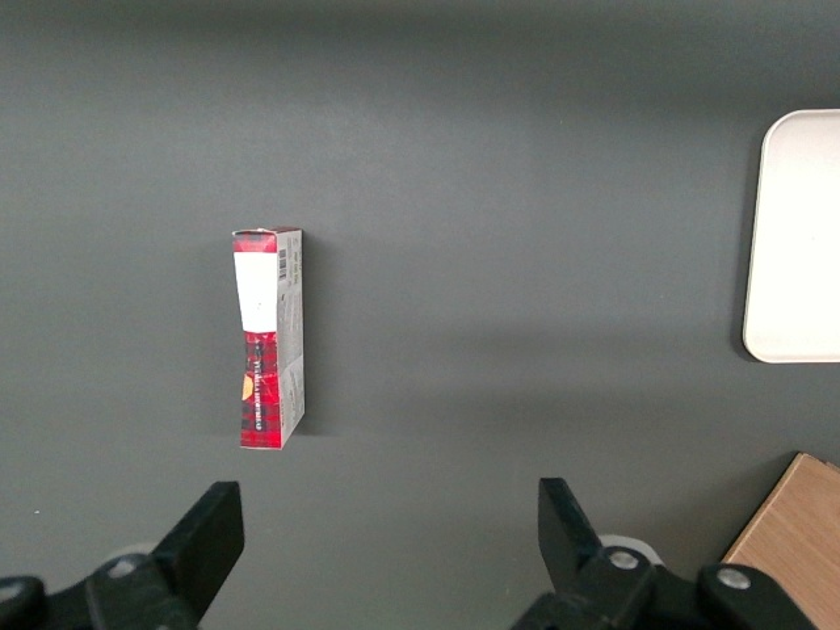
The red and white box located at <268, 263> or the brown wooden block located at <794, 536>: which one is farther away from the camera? The brown wooden block.
